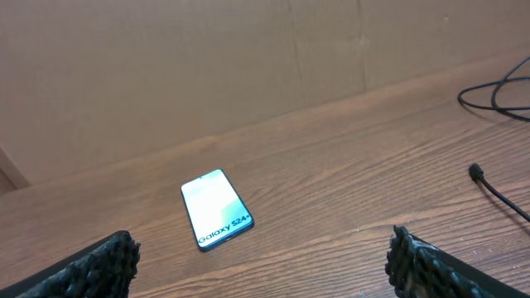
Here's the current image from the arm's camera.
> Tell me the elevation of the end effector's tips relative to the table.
17.2 cm
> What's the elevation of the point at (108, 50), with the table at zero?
22.7 cm
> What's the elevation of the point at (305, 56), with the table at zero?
11.2 cm
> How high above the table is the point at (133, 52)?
21.1 cm
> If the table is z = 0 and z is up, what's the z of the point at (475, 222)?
0.0 cm
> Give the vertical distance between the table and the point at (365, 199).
0.0 cm
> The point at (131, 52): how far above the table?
21.2 cm
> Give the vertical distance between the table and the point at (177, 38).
21.5 cm
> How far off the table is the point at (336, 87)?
2.5 cm
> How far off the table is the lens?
24.6 cm
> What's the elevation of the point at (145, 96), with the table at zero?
12.4 cm
